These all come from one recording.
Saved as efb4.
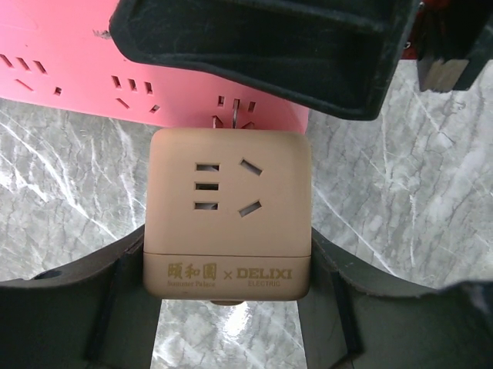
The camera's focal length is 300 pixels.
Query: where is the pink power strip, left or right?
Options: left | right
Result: left
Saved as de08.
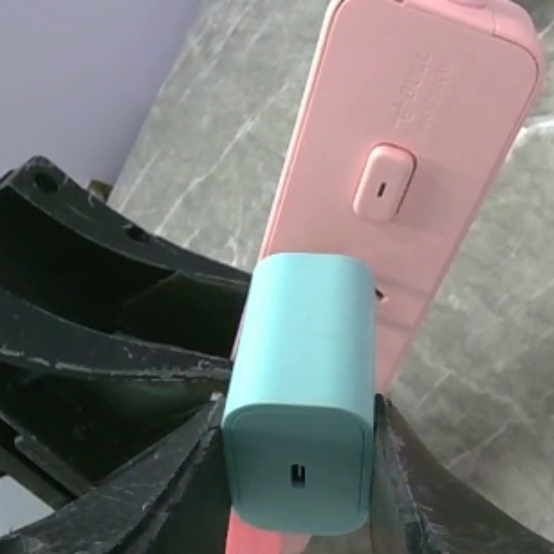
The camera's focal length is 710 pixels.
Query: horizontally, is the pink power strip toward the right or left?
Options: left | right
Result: right
